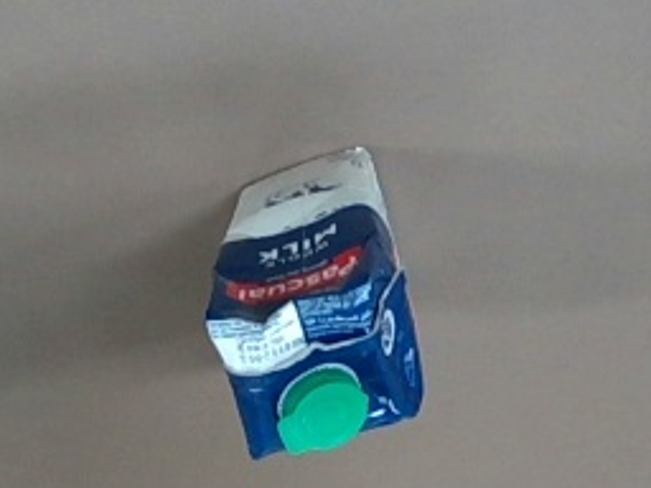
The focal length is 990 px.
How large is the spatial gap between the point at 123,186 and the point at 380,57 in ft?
0.51

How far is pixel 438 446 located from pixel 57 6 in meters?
0.33

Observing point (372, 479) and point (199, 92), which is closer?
point (199, 92)

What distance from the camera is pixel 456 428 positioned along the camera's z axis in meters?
0.59

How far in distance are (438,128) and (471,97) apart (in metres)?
0.02

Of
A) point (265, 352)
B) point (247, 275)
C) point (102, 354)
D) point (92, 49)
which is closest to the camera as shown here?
point (265, 352)

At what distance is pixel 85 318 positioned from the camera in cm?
56.3

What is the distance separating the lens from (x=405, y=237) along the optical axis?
55.4 cm

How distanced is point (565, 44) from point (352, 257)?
21.4 cm

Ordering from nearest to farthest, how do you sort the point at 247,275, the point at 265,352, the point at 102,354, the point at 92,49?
1. the point at 265,352
2. the point at 247,275
3. the point at 92,49
4. the point at 102,354

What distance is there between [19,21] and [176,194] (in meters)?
0.12

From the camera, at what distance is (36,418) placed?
0.58 m

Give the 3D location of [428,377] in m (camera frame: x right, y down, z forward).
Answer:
(0.061, 0.079, 0.579)

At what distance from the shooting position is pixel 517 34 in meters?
0.52

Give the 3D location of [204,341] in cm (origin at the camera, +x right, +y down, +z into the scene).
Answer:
(-6.9, 5.7, 57.0)

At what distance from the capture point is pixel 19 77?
523 mm

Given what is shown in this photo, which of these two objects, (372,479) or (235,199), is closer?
(235,199)

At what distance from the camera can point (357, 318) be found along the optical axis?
1.159 ft

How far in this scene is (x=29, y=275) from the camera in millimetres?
555

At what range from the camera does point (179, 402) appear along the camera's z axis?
58.0cm

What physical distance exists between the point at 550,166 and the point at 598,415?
0.16 meters

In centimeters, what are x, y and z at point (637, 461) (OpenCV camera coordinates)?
(19.4, 13.6, 59.9)
